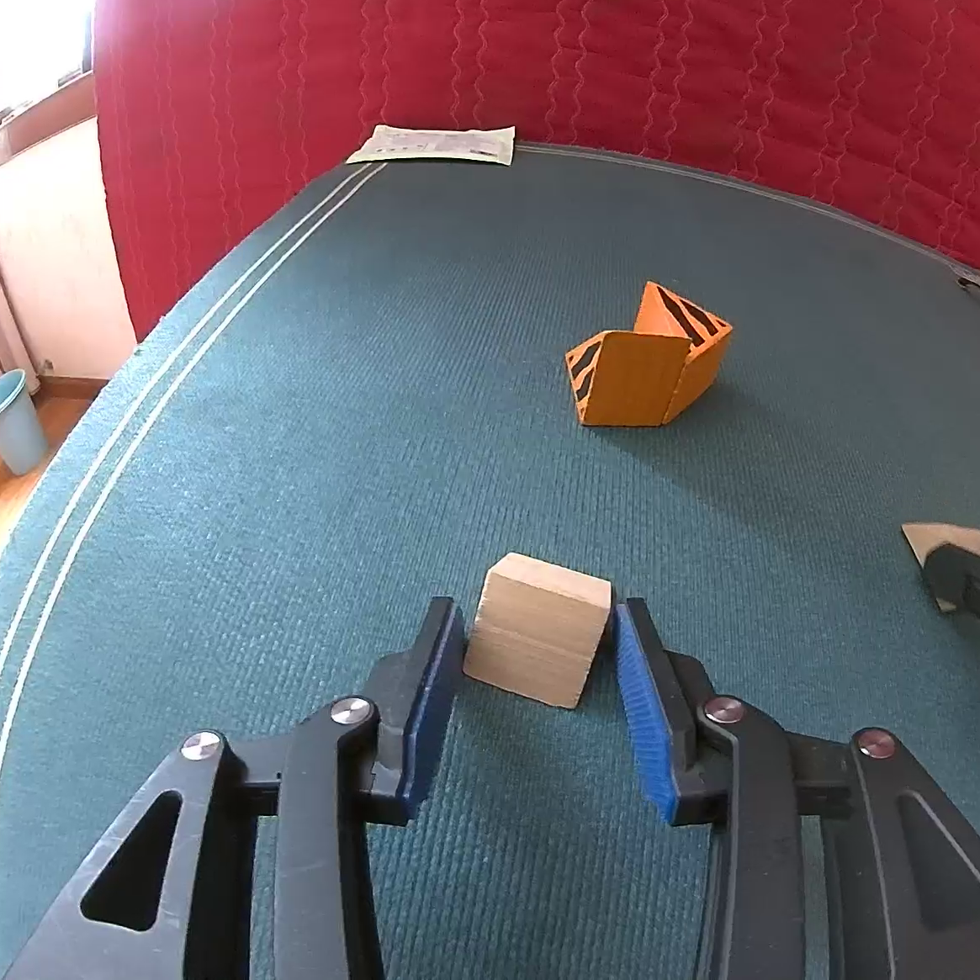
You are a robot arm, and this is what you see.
For this photo, is the pale wooden block at (541,617) or the paper slip at (490,146) closer to the camera?
A: the paper slip
B: the pale wooden block
-> B
How wide do my fingers need to spread to hold the pale wooden block at (541,617)?
A: 1.6 cm
B: 2.9 cm
C: 0.5 cm
D: 0.9 cm
-> B
